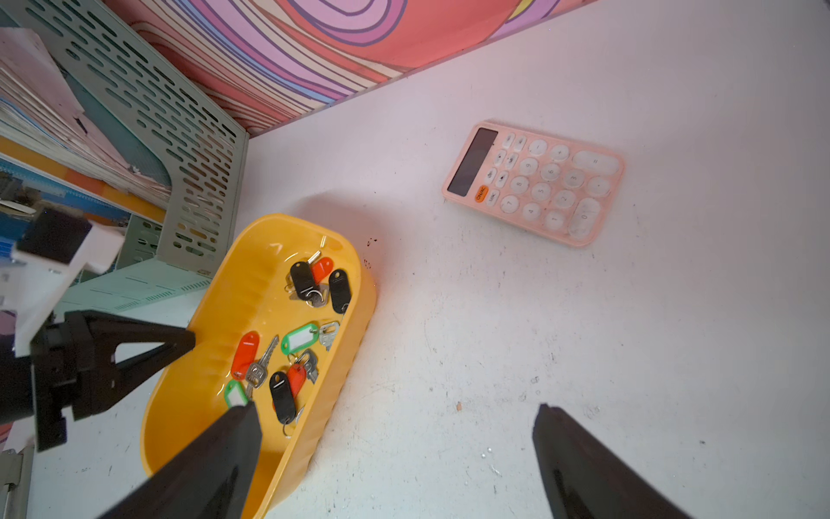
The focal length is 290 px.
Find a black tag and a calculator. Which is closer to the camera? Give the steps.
Black tag: pixel (338, 280), depth ≈ 32.5 cm
Calculator: pixel (540, 181), depth ≈ 26.4 cm
Comparison: 26.4 < 32.5
Closer: calculator
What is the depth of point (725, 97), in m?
0.24
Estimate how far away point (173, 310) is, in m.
0.44
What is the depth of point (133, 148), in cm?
33.9
